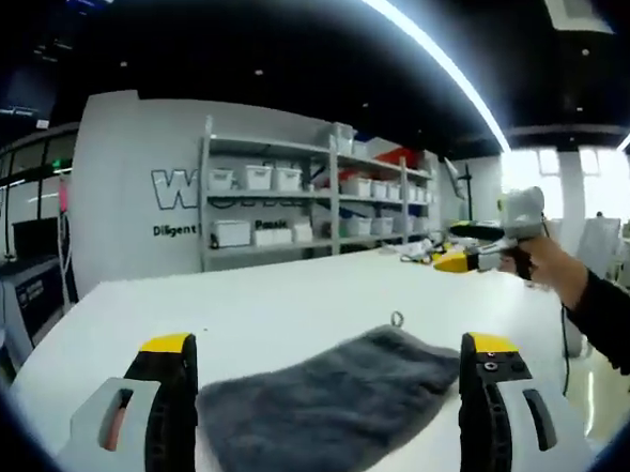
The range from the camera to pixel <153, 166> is 2.20 m.
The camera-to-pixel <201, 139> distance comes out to 2.56 m.
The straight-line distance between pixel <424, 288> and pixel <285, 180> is 2.13 m.
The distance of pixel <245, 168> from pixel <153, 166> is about 1.30 m.
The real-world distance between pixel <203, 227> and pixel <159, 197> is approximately 0.95 m.
